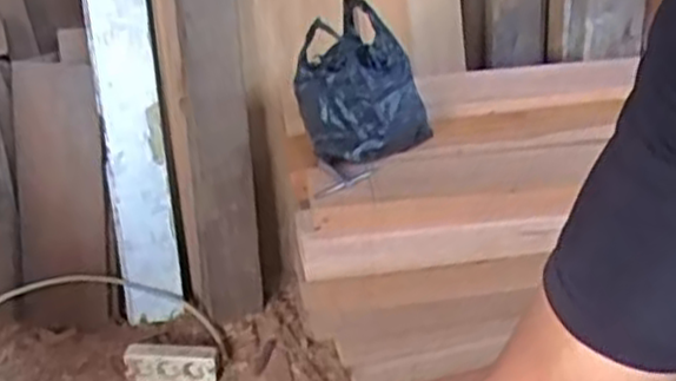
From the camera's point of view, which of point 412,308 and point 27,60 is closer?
point 412,308

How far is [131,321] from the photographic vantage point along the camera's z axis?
1587 millimetres

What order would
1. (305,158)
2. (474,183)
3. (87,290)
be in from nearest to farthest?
(474,183) → (305,158) → (87,290)

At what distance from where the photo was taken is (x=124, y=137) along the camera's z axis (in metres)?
1.544

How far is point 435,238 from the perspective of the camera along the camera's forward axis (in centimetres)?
122.2

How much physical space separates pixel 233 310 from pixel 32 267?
36.0 centimetres

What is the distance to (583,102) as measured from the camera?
1362 mm

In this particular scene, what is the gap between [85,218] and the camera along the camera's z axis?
155.0 cm

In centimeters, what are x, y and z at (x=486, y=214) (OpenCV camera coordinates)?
(21.4, 3.4, 121.6)

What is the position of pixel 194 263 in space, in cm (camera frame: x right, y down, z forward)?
(-27.1, 13.9, 162.4)

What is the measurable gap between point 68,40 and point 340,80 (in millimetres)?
587

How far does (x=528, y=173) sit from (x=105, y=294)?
82.6 centimetres

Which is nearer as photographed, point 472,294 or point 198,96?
point 472,294

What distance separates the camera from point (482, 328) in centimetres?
128.4

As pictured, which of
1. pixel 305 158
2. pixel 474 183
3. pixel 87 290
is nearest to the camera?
pixel 474 183

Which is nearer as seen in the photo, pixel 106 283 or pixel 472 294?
pixel 472 294

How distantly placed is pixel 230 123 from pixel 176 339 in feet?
1.331

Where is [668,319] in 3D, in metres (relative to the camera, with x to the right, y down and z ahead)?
(0.120, 0.047, 0.307)

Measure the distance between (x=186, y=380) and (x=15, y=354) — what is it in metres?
0.323

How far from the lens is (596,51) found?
4.992 feet

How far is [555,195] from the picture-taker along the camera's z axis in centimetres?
122.9

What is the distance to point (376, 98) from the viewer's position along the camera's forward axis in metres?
1.199

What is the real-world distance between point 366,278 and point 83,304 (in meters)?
0.631
